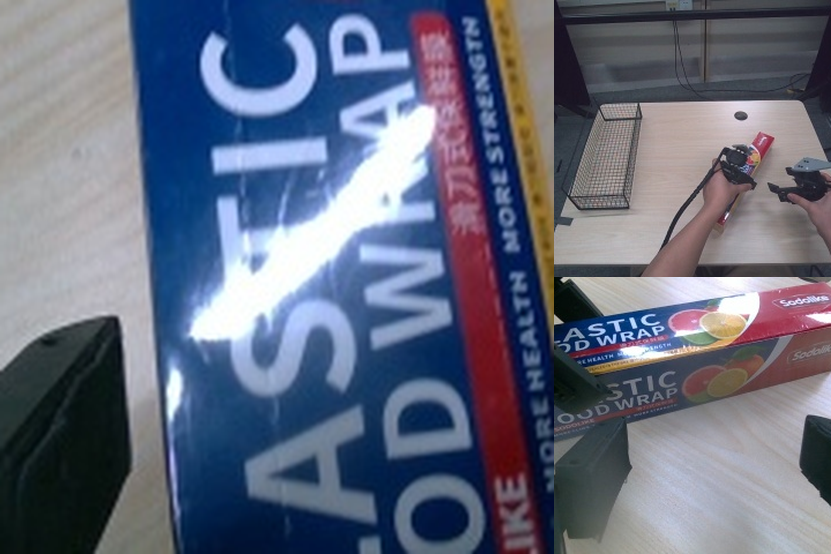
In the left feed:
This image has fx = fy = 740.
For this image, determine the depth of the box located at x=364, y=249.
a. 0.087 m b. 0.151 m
a.
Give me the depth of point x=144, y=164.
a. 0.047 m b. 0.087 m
b.
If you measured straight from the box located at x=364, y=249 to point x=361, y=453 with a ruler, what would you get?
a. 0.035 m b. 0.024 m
b.
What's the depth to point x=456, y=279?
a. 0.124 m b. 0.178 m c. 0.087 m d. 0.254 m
c.
